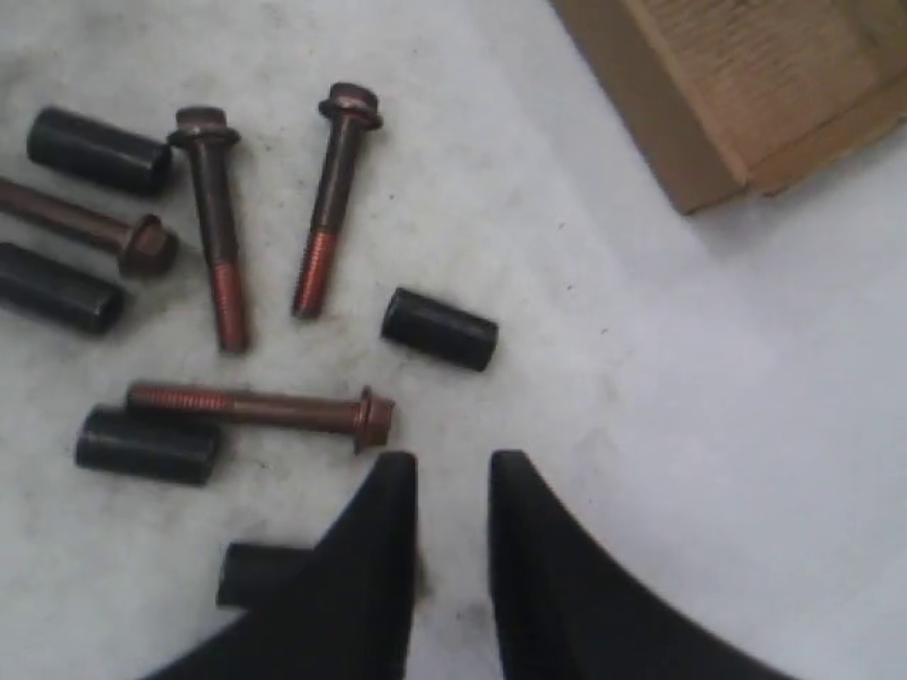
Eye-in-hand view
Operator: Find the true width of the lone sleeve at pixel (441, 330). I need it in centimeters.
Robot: Roughly 1.7 centimeters.
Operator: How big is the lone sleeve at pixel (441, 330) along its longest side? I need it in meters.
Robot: Roughly 0.035 meters.
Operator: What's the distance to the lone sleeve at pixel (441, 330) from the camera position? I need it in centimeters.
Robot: Roughly 20.7 centimeters.
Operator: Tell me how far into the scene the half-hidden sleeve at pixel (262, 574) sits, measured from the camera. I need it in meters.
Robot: Roughly 0.190 meters.
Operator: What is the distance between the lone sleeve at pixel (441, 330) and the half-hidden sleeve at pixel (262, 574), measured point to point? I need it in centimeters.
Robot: Roughly 8.3 centimeters.
